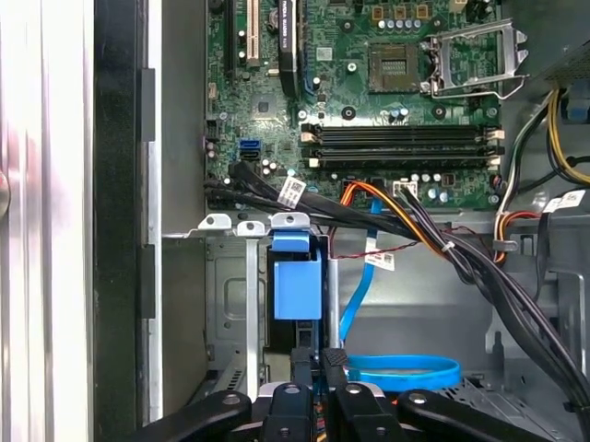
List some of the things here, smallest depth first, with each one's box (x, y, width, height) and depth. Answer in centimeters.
blue plastic latch: [271, 230, 39, 23], 16.2 cm
blue plastic latch: [274, 250, 49, 70], 16.4 cm
black cable bundle: [206, 163, 384, 279], 20.3 cm
metal CPU socket bracket: [420, 18, 108, 82], 29.9 cm
green motherboard: [206, 0, 294, 210], 30.7 cm
blue plastic latch: [561, 80, 29, 44], 31.0 cm

